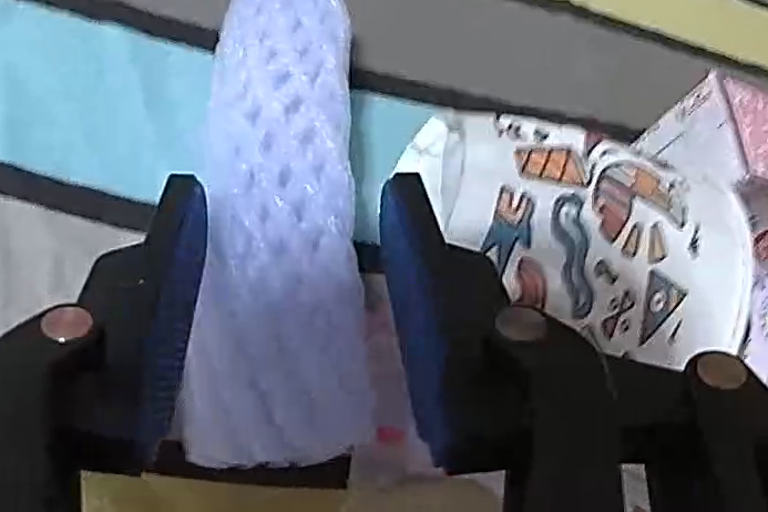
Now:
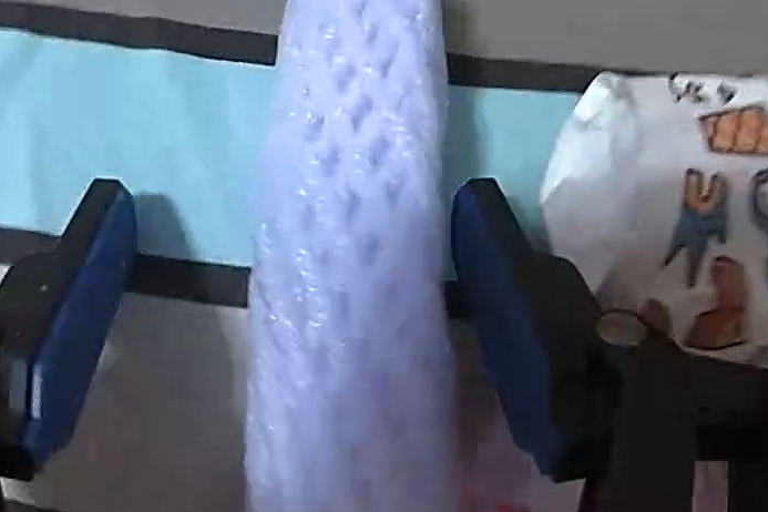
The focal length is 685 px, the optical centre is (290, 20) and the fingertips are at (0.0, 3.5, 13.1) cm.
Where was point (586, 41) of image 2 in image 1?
[455, 72]
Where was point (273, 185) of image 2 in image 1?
[217, 153]
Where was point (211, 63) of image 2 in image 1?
[159, 44]
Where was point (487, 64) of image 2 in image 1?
[375, 76]
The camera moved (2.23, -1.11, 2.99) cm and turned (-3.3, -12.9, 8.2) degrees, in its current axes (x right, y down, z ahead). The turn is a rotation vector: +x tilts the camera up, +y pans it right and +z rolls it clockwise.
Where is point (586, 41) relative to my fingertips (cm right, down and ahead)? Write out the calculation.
In image 1: (455, 72)
Lens distortion: too large to triangulate
Depth ~ 15.1 cm
Right of the camera ~ 7.0 cm
Down from the camera ~ 0.5 cm
Offset = (right, down, depth) - fingertips = (7.0, 0.5, 15.1) - (0.0, 3.5, 13.1) = (7.0, -3.0, 2.0) cm
Would the fingertips close on that exact spot? no
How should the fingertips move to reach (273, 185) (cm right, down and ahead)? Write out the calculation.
In image 1: (217, 153)
Lens distortion: small
With the camera's turn undone = (217, 153) rotated by (3.3, 12.9, -8.2) degrees = (388, 111)
Disparity in x = 388 - 273 = 115 px
Pixels from centre = 388 - 290 = 98 px
Depth = (focal length * move right - pixels from centre * move ahead) / disparity = (685 * 2.23 - 98 * 2.99) / 115 = (1527.55 - 293.02) / 115 = 1234.53 / 115 = 10.7 cm
Right of the camera = (x - centre x) * depth / focal length = (273 - 290) * 10.7 / 685 = -0.3 cm
Down from the camera = (y - centre y) * depth / focal length = (185 - 20) * 10.7 / 685 = 2.6 cm
Offset = (right, down, depth) - fingertips = (-0.3, 2.6, 10.7) - (0.0, 3.5, 13.1) = (-0.3, -0.9, -2.4) cm
Would the fingertips close on that exact spot? maybe
